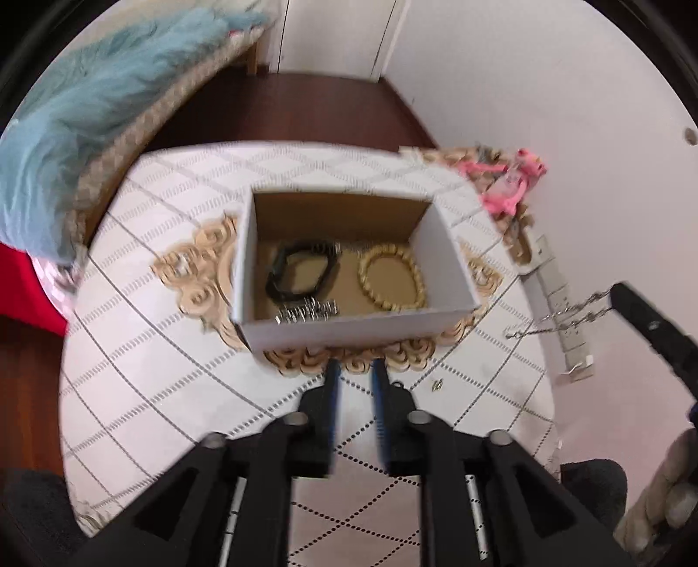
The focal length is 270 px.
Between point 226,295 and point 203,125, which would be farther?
point 203,125

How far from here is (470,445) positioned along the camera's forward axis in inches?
2.67

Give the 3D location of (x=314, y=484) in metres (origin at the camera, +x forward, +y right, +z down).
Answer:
(0.173, -0.029, 0.148)

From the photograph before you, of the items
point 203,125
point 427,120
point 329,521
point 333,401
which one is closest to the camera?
point 333,401

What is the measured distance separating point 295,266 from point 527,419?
1.010 ft

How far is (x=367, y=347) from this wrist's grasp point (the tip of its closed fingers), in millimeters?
108

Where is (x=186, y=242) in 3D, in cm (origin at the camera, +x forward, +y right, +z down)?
(24.2, -17.7, -5.8)

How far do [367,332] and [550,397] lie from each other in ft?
0.880

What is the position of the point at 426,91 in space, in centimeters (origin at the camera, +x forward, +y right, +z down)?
(118.3, 43.9, -120.4)

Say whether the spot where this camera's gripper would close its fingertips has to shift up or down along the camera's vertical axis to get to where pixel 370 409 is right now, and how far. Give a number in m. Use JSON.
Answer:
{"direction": "down", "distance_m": 0.061}

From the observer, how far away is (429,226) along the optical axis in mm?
255

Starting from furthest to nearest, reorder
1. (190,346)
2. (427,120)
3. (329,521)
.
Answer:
(427,120) → (190,346) → (329,521)

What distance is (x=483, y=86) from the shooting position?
75.5cm

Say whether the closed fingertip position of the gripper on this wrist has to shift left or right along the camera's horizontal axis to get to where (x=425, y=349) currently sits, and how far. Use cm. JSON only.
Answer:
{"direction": "right", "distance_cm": 7.1}

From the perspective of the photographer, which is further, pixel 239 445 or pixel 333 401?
pixel 333 401

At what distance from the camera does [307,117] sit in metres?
1.216

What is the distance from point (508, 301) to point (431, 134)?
131.3cm

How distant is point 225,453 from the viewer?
0.202 feet

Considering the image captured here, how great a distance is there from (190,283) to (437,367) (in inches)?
9.91

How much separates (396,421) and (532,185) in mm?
905

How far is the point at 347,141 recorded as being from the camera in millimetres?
1161

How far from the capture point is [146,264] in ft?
0.720

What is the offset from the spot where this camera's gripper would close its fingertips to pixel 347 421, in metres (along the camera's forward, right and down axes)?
(0.072, -0.003, 0.068)

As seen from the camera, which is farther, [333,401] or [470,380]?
[470,380]

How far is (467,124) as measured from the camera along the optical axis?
3.017ft

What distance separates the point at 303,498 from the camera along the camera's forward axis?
0.165m

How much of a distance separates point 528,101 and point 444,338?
3.030ft
